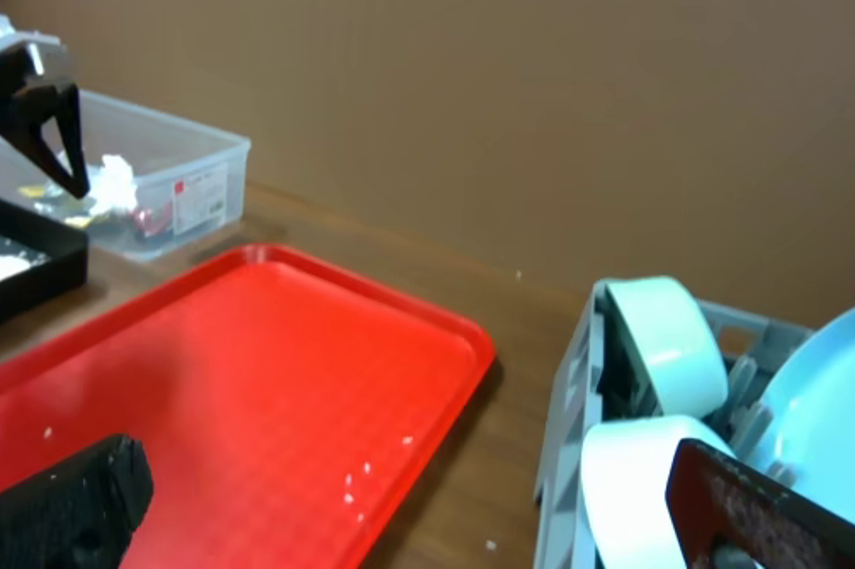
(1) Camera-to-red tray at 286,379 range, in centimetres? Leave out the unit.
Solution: 44.4
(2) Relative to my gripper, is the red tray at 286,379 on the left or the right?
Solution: left
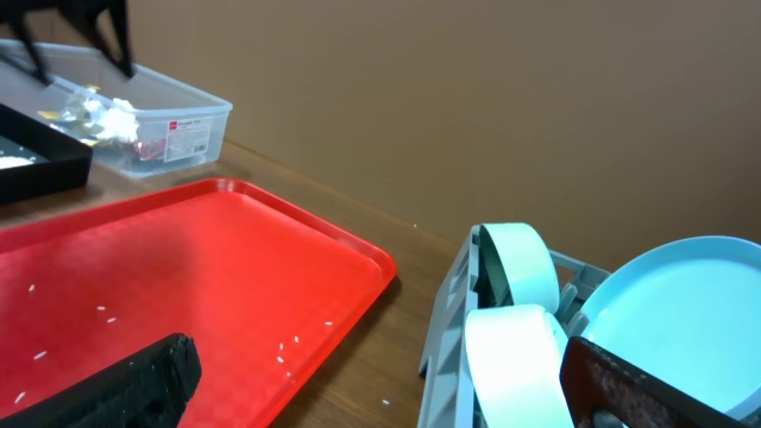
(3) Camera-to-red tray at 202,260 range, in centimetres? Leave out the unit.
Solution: 40.3
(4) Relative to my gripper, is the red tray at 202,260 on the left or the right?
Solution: left
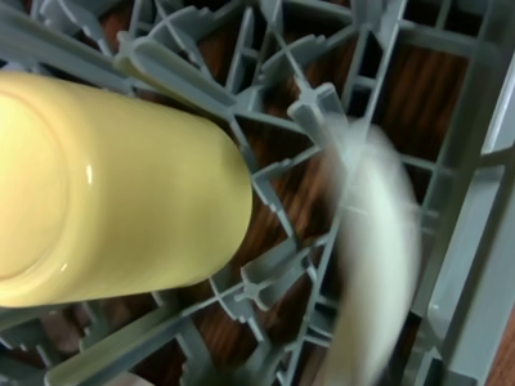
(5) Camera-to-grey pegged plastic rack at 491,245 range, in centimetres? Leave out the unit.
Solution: 9.7
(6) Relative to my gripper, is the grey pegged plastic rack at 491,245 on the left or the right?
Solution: right
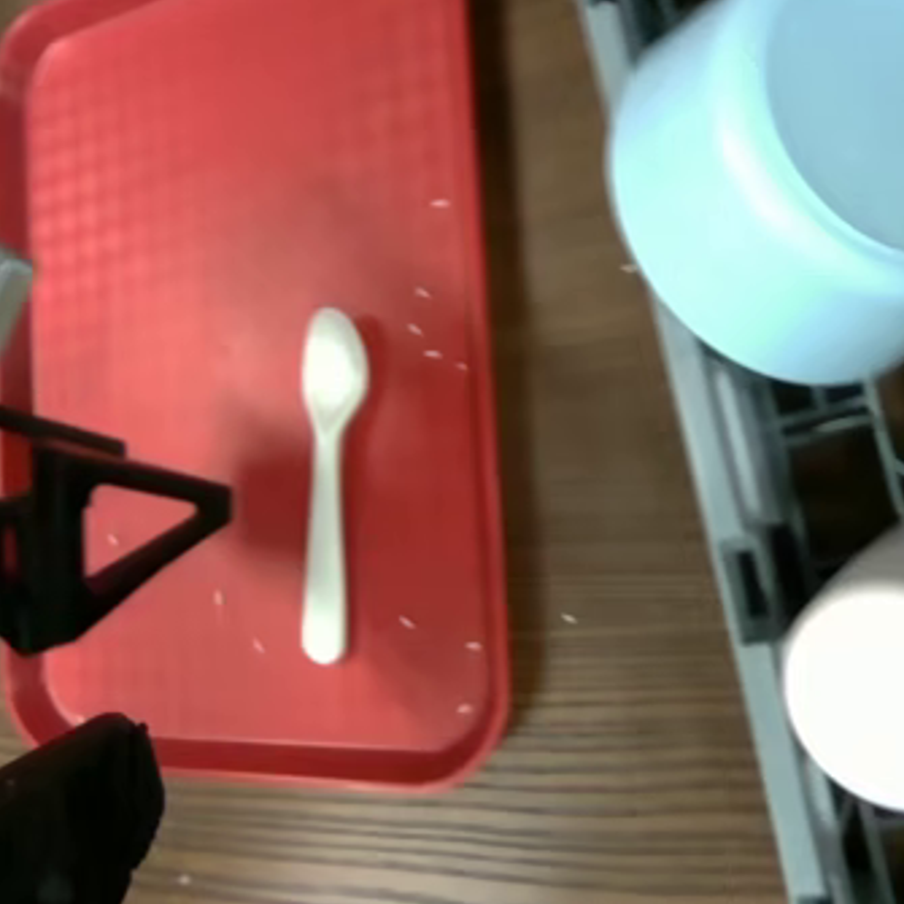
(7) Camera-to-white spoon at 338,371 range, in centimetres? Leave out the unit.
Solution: 39.1
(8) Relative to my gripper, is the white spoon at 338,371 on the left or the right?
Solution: left
